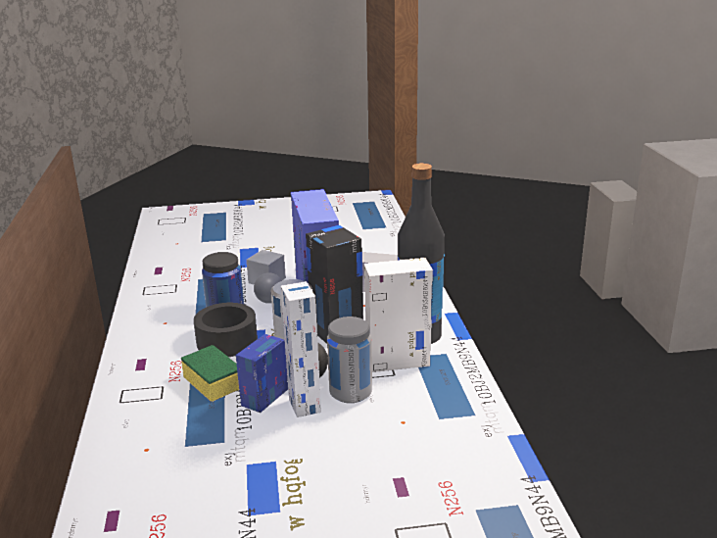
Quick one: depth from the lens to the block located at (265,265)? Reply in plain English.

About 151 cm.

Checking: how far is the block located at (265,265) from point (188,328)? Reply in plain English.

I get 20 cm.

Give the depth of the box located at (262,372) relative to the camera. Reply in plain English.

About 114 cm from the camera.

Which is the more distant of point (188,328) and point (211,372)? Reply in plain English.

Point (188,328), by depth.

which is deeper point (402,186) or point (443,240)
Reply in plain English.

Point (402,186) sits farther back.

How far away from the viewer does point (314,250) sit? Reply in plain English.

128 cm.

